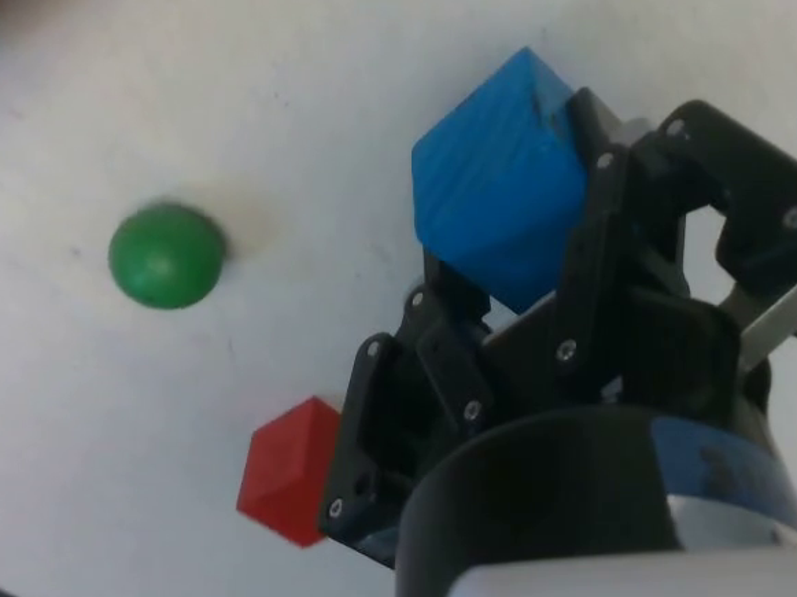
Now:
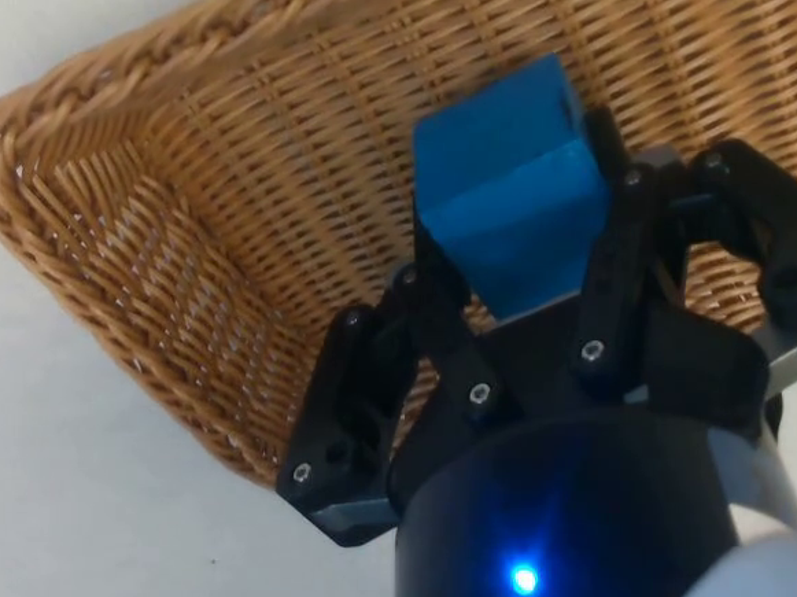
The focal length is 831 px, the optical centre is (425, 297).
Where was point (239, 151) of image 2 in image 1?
out of view
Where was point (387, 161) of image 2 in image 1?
out of view
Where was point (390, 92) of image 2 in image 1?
out of view
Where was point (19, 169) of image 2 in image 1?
out of view
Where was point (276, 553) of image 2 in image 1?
[23, 350]
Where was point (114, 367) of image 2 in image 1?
out of view
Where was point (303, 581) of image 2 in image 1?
[77, 385]
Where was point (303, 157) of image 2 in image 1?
out of view
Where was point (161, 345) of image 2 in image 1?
out of view
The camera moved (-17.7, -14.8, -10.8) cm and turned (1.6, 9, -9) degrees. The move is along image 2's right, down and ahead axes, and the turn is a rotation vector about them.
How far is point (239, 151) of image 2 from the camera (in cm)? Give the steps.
Same point in image 1: out of view, so can't triangulate
Depth by eye ≈ 29.4 cm
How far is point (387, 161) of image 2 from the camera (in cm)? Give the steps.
Same point in image 1: out of view, so can't triangulate
Depth by eye ≈ 29.5 cm
